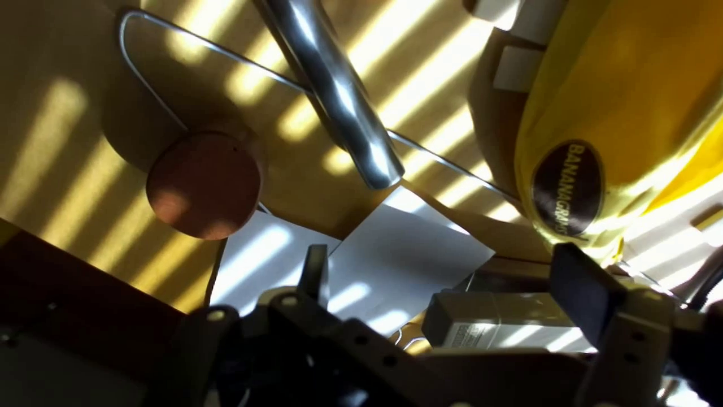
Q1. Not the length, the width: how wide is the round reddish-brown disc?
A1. Approx. 0.051m.

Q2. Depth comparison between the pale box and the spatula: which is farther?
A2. The pale box.

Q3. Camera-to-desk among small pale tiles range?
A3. Approx. 0.203m.

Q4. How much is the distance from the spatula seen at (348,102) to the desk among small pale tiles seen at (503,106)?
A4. Approx. 0.077m.

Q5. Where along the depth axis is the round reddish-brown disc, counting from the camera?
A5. Approx. 0.204m.

